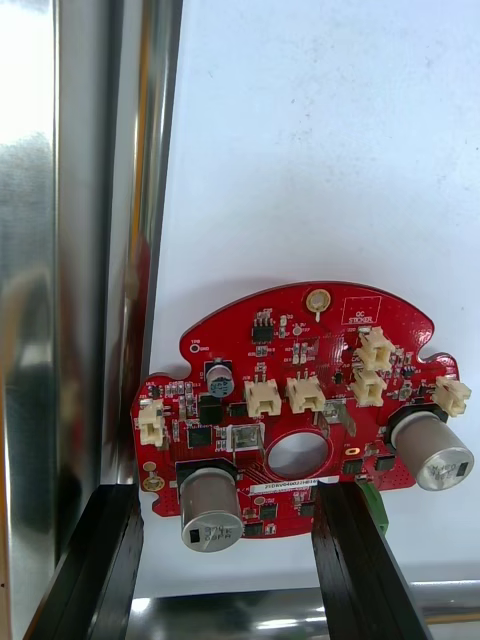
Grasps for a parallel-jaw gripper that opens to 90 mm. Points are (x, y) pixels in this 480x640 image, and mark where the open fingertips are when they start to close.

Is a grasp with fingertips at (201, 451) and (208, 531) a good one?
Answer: Yes

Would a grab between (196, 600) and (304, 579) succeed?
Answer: No

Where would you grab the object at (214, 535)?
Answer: [[139, 506], [274, 481]]

